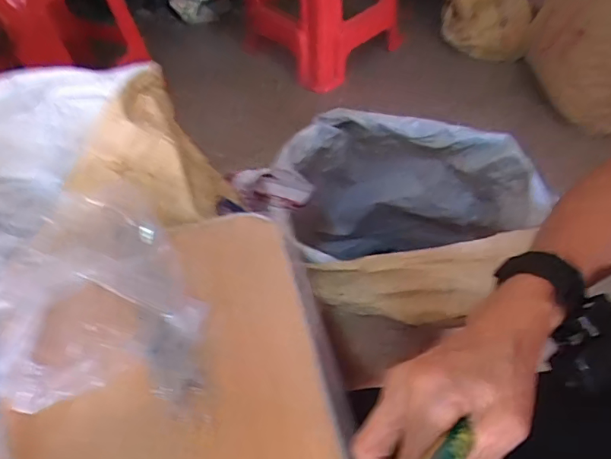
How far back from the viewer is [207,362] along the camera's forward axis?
385mm

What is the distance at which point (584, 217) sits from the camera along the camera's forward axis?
0.358 meters

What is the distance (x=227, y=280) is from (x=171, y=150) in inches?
5.16

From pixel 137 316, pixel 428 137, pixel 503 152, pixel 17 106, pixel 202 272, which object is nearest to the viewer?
pixel 137 316

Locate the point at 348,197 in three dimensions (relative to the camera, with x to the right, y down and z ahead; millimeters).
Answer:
(73, -55, 846)

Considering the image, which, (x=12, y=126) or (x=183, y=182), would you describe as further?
(x=12, y=126)

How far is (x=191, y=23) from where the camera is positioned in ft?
6.258

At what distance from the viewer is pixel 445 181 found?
29.69 inches

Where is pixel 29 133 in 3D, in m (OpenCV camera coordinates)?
(-0.296, -0.103, 0.536)

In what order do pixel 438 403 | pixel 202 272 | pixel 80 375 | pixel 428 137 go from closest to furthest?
pixel 438 403
pixel 80 375
pixel 202 272
pixel 428 137

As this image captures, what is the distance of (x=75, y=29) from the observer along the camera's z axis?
5.348 feet

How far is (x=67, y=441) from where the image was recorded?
34.7cm

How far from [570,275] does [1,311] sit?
1.320 feet

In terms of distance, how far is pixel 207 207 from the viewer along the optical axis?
49.0 centimetres

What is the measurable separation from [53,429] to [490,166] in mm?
553

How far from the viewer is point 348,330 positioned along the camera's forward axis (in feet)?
2.202

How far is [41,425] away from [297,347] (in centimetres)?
18.9

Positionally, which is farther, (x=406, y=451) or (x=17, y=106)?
(x=17, y=106)

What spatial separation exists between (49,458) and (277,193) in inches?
13.45

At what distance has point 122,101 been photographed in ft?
1.438

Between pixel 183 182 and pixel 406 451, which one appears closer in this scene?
pixel 406 451

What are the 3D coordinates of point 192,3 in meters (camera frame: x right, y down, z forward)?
(-0.419, -0.839, 1.858)

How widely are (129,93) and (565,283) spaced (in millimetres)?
384
